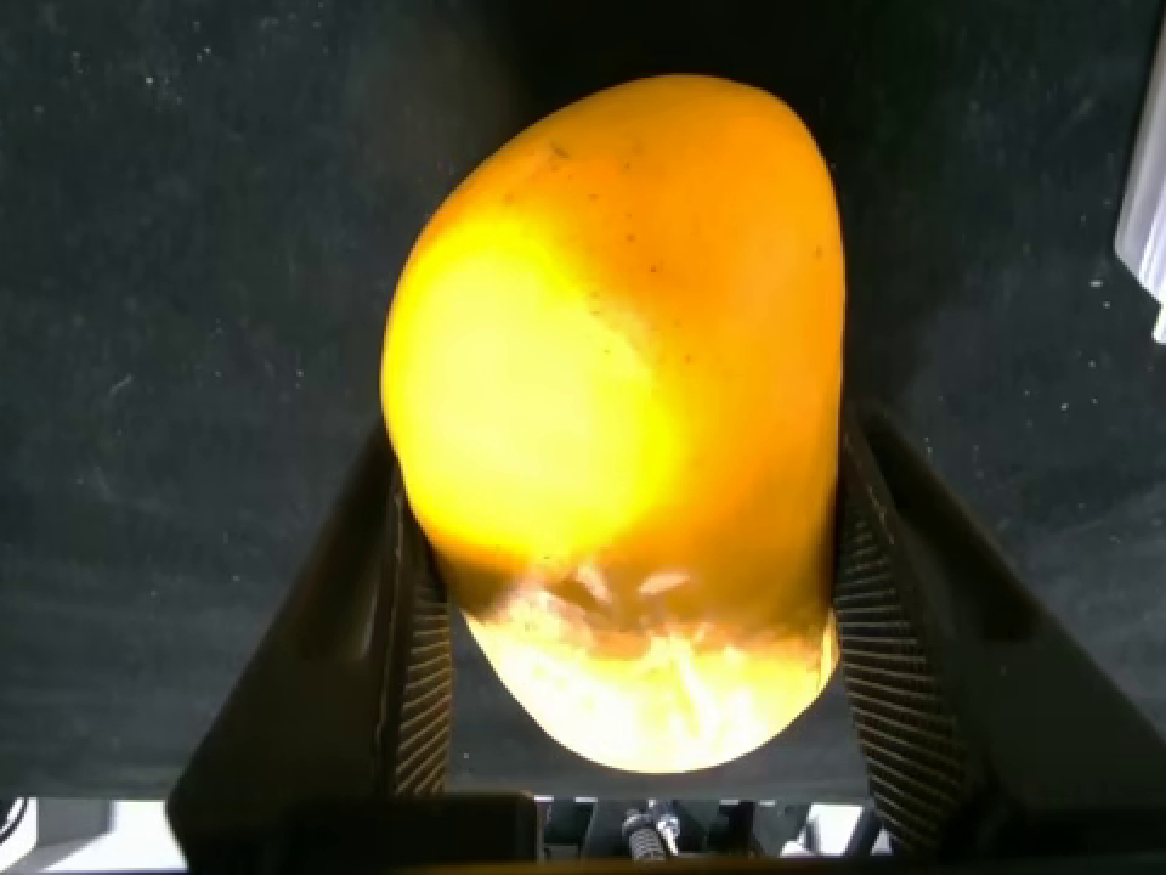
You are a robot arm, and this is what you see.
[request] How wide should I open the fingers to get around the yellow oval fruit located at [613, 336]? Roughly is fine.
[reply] 2 in
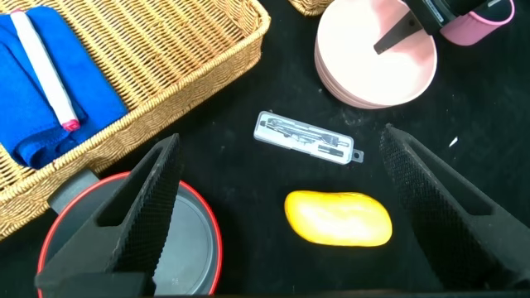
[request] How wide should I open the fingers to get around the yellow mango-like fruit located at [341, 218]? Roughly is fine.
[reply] 2 in
